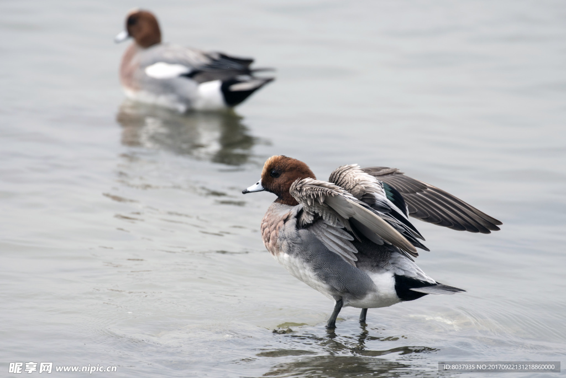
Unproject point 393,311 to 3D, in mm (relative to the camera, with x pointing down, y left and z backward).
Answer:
(803, -729, -8914)

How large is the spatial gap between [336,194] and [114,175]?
6665 millimetres

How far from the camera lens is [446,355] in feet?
24.7

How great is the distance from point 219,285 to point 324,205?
1954 mm

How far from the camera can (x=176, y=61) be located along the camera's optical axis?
18.9m

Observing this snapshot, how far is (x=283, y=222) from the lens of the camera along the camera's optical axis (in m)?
8.39

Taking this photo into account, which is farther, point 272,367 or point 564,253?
point 564,253

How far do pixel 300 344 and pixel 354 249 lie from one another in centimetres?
63

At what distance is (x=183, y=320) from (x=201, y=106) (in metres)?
10.9

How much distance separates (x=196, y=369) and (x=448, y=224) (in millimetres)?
2097

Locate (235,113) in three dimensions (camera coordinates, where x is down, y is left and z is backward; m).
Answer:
(-1.06, 0.67, -18.98)

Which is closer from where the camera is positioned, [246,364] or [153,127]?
[246,364]

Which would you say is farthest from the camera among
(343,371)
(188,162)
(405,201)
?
(188,162)

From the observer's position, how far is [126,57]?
64.7 ft

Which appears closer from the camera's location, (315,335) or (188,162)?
(315,335)

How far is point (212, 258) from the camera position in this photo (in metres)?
9.88

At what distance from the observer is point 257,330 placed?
801 centimetres

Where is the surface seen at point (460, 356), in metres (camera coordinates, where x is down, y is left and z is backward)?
(0.93, -0.98, -7.52)

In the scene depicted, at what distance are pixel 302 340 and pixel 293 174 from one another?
1.49 meters

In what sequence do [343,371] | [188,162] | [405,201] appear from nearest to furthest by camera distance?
[343,371] < [405,201] < [188,162]

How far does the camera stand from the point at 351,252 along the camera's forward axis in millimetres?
7945

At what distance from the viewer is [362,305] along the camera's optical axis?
8.12 metres

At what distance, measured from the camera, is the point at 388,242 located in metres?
7.45
